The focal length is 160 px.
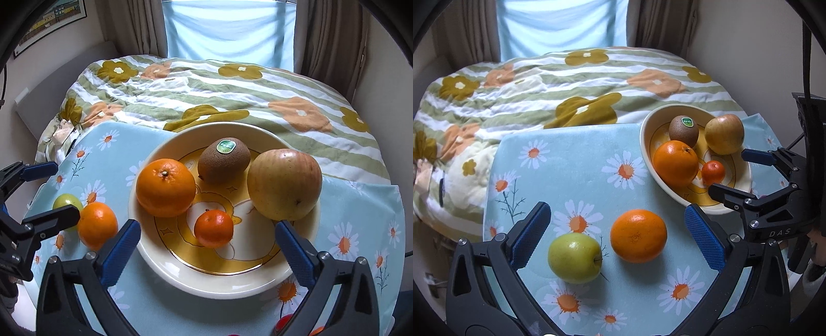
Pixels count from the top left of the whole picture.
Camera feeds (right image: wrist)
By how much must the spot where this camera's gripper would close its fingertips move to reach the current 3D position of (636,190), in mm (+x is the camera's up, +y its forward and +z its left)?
(-8, 73, -24)

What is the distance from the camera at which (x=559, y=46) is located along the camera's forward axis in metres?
1.034

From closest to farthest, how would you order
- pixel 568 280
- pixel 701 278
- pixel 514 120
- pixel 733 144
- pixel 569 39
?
pixel 568 280, pixel 701 278, pixel 733 144, pixel 514 120, pixel 569 39

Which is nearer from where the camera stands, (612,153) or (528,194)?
(528,194)

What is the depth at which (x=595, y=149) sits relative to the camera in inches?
9.25

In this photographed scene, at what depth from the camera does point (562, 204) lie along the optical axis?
0.604ft

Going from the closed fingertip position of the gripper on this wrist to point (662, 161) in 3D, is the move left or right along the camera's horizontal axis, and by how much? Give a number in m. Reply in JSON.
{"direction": "right", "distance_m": 0.050}

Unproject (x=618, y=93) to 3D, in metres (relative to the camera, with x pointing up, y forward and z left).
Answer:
(0.247, 0.576, -0.001)

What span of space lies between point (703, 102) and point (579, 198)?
0.699 meters

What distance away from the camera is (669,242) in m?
0.167

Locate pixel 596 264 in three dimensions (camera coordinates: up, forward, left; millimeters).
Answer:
(-98, 123, 20)

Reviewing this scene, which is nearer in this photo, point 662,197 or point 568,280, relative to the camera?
point 568,280

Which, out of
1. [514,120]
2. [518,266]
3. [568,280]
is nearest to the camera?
[518,266]

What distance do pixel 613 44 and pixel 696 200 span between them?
4.795ft

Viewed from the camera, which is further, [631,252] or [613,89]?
[613,89]

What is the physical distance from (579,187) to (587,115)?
13.92 inches

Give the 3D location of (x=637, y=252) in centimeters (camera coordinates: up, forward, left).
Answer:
(-8.5, 12.6, -1.7)

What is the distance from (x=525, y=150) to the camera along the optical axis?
0.731 ft

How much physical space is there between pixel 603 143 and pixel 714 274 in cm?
25.1

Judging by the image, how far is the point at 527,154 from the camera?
0.719ft

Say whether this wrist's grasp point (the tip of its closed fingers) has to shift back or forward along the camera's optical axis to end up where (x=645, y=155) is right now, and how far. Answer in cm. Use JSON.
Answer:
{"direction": "forward", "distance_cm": 6.0}

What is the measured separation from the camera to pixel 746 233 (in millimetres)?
76

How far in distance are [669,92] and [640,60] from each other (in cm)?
35.2

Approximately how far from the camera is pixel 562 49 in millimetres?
1058

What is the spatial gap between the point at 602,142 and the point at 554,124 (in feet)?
1.123

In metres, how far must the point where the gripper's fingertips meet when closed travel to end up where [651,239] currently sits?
0.050

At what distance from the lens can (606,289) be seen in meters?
0.131
